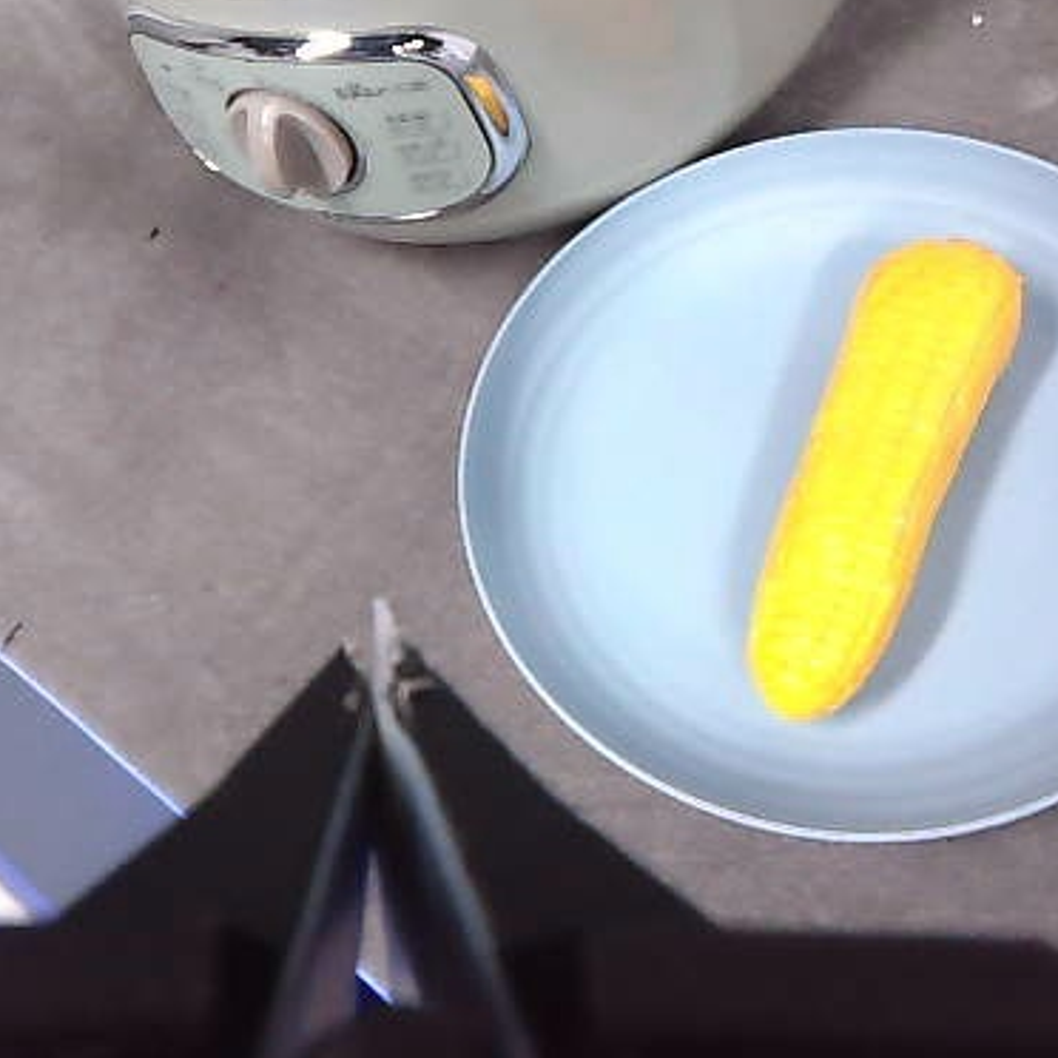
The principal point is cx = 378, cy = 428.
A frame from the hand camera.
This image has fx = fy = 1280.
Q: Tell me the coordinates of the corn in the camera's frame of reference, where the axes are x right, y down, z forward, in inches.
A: (5.5, -1.0, 12.7)
